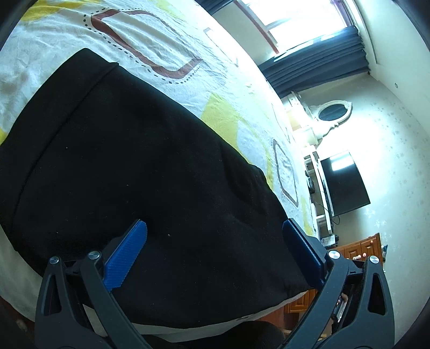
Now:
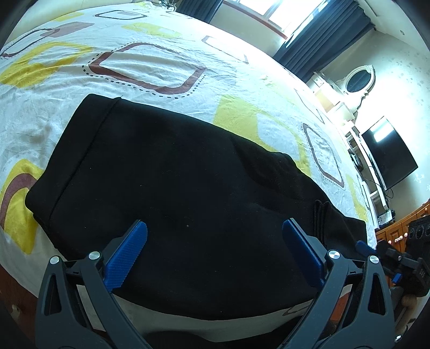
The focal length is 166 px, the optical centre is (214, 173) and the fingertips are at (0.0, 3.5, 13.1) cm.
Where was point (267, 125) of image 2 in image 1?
[245, 135]
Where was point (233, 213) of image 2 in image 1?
[214, 222]
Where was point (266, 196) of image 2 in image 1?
[240, 207]
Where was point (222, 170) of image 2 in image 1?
[208, 175]
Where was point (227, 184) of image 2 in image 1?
[210, 191]
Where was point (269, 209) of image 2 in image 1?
[242, 222]
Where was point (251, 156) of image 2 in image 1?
[233, 166]
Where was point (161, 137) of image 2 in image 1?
[154, 123]
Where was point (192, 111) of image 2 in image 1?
[183, 101]
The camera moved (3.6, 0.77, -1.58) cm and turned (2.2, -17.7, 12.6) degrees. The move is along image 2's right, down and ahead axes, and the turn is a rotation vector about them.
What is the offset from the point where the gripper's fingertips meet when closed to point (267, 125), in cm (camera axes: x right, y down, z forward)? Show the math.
Match in image 1: (245, 135)
Lens distortion: too large to triangulate
Depth by eye ≈ 32.4 cm
Right of the camera ≈ 11.1 cm
Down from the camera ≈ -9.9 cm
Offset = (right, down, depth) - fingertips = (11.1, -9.9, 32.4) - (0.0, 3.5, 13.1) = (11.1, -13.4, 19.3) cm
Would closing now pinch that exact spot? no
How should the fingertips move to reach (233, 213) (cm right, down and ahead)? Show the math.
Match in image 1: (214, 222)
Lens distortion: small
Without the rotation = (214, 222) rotated by (-2.2, 17.7, -12.6) degrees = (279, 225)
Shift in x = 279 - 233 = 46 px
Pixels from centre = 279 - 214 = 65 px
Depth = (focal length · move right - pixels from centre · move ahead) / shift = (166 · 3.6 - 65 · (-1.58)) / 46 = (597.6 - (-102.7)) / 46 = 700.3 / 46 = 15.2 cm
Right of the camera = (x - centre x) · depth / focal length = (233 - 214) · 15.2 / 166 = 1.7 cm
Down from the camera = (y - centre y) · depth / focal length = (213 - 173) · 15.2 / 166 = 3.7 cm
Offset = (right, down, depth) - fingertips = (1.7, 3.7, 15.2) - (0.0, 3.5, 13.1) = (1.7, 0.2, 2.1) cm
Would closing now pinch that exact spot? no
